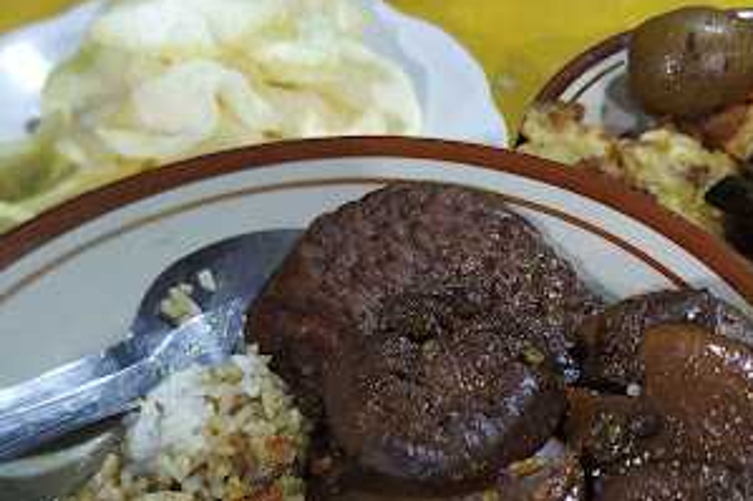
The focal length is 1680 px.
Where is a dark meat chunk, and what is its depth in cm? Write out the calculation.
Location: (409, 265)
Edge pixels: (253, 305), (557, 255)
Span in the image = √((557 - 253)² + (305 - 255)²) = 308 px
Physical span ≈ 7.6 cm
Depth = focal length × physical span / span in the image = 1680 × 7.6 / 308 = 41.5 cm
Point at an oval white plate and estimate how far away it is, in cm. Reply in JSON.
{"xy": [59, 36], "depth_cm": 56.7}
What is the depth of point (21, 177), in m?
0.523
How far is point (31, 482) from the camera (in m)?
0.409
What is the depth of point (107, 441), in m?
0.420
